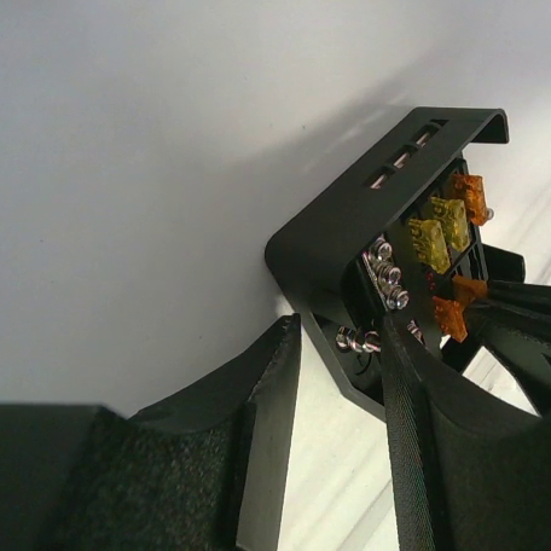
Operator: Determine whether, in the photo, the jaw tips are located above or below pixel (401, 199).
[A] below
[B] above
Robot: A
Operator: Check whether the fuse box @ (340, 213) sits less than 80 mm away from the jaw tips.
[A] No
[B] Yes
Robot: B
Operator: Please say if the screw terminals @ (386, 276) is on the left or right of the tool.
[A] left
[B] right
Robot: B
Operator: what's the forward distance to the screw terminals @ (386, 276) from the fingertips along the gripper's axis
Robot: 7 mm
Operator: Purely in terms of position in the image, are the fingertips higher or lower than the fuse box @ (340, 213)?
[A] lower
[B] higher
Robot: A
